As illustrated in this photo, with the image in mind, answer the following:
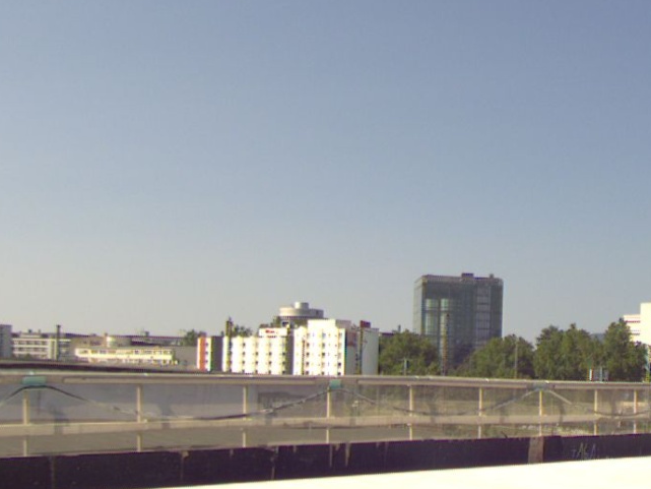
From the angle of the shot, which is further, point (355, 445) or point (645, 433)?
point (645, 433)

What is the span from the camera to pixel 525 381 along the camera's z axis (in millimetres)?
14060

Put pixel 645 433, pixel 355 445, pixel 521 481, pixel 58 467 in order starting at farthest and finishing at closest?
pixel 645 433 > pixel 355 445 > pixel 521 481 > pixel 58 467

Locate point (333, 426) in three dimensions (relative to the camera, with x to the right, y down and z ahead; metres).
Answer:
(0.11, 2.12, 12.18)

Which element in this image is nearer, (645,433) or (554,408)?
(554,408)

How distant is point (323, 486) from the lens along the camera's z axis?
33.5ft

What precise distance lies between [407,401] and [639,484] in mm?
3193

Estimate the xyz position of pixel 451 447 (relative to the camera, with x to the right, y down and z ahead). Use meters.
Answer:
(1.69, 2.60, 13.17)

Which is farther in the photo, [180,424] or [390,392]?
[390,392]

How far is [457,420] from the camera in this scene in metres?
13.3

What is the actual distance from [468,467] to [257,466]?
3.26 metres

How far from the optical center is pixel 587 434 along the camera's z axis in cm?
1475

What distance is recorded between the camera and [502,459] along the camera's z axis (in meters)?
13.7

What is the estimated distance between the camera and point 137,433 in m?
10.7

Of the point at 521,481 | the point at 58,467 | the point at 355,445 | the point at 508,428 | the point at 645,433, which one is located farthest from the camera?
the point at 645,433

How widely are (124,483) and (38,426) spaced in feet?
3.43

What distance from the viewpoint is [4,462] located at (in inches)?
392

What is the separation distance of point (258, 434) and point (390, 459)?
1.93 m

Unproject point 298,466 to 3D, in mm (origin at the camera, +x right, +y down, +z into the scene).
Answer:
(-308, 2519, 11837)

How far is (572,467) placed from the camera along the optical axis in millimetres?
12488

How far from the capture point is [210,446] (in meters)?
11.2

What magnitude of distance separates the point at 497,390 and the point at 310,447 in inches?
125

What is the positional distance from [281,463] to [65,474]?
8.33 feet
